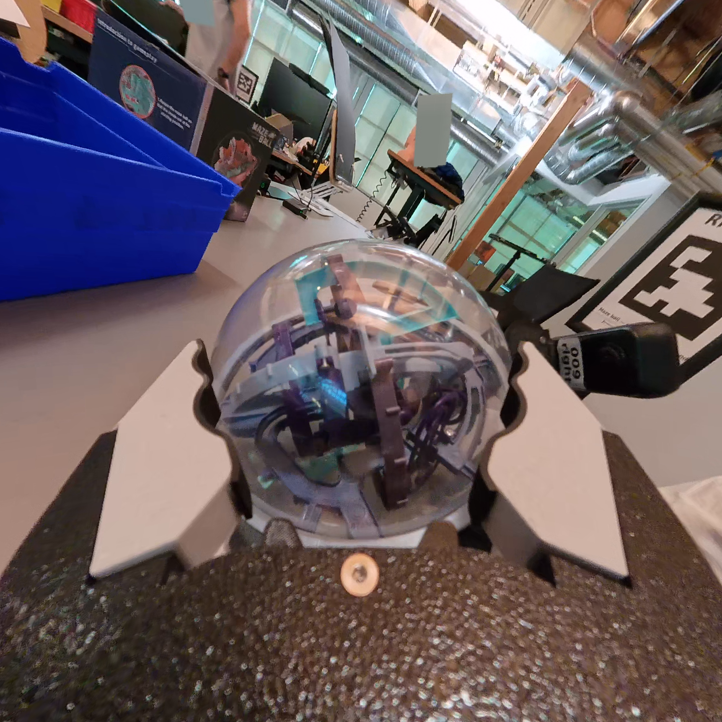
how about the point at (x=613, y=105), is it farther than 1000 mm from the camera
Yes

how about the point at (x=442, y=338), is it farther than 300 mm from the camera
No

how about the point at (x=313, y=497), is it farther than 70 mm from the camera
Yes

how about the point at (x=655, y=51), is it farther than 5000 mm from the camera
No

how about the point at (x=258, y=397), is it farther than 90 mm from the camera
Yes

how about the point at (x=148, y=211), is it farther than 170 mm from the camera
Yes

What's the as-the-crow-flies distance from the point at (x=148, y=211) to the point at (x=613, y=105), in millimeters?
3903 mm

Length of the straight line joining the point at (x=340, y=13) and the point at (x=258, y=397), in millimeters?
7377 mm

